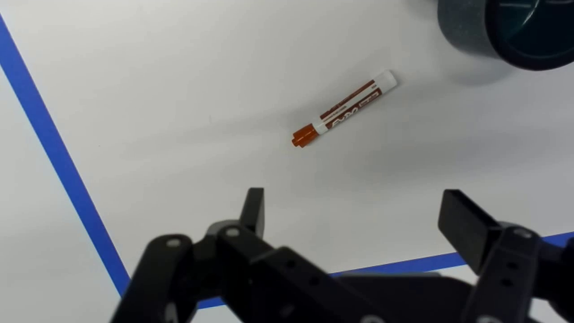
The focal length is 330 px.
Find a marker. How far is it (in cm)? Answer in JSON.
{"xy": [383, 82], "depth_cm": 32.9}
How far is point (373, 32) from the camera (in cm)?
31.6
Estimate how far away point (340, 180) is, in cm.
37.8
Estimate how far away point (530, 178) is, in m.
0.382
